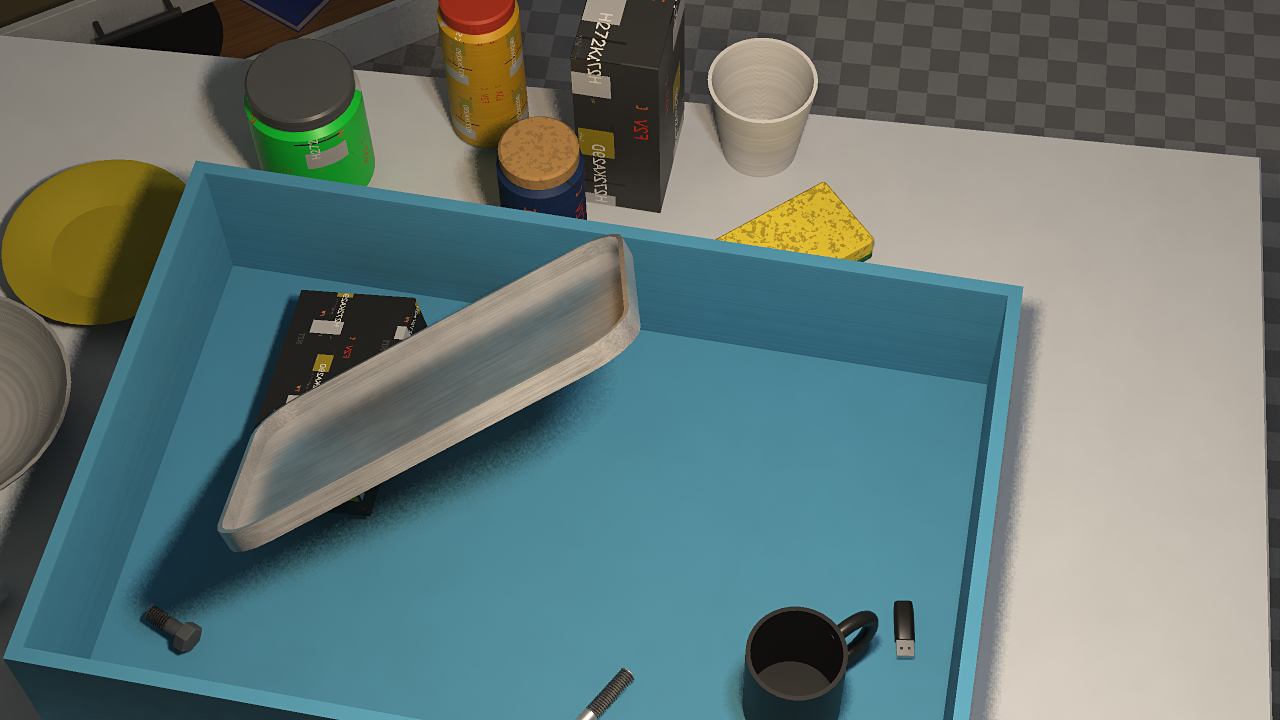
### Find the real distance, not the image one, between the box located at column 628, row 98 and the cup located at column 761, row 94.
0.17 metres

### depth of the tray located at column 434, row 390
1.41 metres

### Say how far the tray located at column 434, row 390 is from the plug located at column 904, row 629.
0.36 metres

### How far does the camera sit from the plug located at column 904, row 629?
1.47 metres

